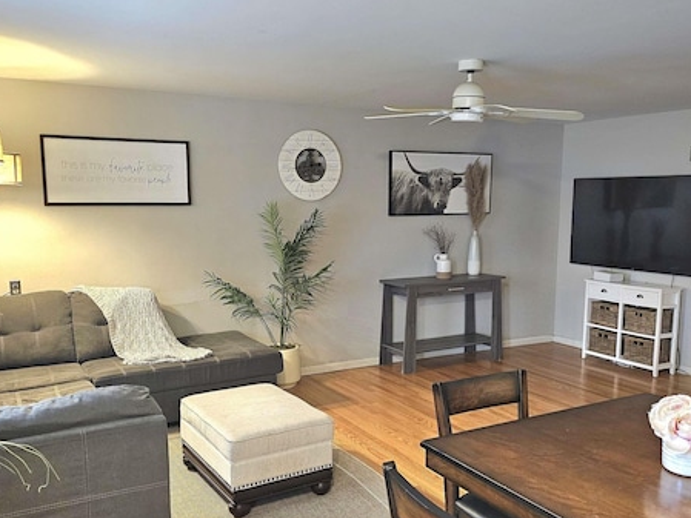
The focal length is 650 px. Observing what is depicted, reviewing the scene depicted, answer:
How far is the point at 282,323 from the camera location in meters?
5.24

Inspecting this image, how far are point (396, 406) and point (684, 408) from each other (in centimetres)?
318

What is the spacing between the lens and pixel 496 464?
5.78 feet

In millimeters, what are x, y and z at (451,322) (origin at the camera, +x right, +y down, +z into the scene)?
(1048, 626, 6355)

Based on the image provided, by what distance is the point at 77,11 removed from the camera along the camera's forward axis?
282 centimetres

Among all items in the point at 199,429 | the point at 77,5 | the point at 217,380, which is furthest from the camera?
the point at 217,380

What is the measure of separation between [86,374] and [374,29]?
261 cm

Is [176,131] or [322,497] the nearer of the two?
[322,497]

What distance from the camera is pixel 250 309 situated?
5.28m

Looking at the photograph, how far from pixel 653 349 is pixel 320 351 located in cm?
289

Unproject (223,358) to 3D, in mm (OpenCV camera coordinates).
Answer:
(-825, 681, 4360)

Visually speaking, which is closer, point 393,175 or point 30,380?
point 30,380

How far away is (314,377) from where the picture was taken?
18.2ft

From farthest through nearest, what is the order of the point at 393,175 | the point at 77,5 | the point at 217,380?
the point at 393,175
the point at 217,380
the point at 77,5

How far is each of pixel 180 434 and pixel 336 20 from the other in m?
2.53

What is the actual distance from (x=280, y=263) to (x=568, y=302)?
3.34m

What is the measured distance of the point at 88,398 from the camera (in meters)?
2.19

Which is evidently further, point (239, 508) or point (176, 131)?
point (176, 131)

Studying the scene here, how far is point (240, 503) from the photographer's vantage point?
2985 mm

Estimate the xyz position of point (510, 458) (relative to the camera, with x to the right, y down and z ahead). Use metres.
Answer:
(0.47, 0.57, 1.80)

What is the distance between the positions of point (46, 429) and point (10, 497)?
226 mm

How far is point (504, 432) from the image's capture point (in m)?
2.01

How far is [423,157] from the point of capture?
6.07 m
